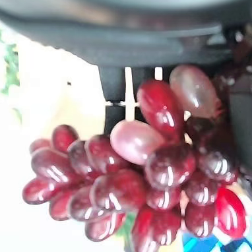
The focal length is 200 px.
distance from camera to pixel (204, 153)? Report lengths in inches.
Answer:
about 3.0 in
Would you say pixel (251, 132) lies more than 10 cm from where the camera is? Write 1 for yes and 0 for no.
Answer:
0
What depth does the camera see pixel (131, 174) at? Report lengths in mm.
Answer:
about 94 mm
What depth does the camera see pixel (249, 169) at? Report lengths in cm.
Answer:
about 6.8 cm
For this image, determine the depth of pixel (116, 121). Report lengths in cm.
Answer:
about 12.5 cm
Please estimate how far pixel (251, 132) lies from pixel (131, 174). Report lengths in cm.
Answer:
about 5.4 cm
